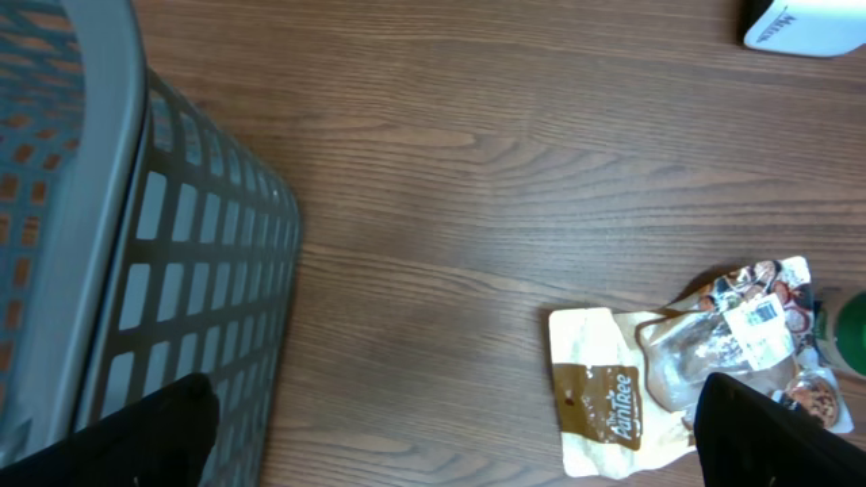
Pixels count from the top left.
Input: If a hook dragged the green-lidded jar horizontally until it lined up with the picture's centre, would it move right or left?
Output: left
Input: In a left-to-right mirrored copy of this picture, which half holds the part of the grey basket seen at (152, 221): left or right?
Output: right
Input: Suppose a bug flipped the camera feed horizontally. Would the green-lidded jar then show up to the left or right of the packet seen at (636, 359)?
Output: left
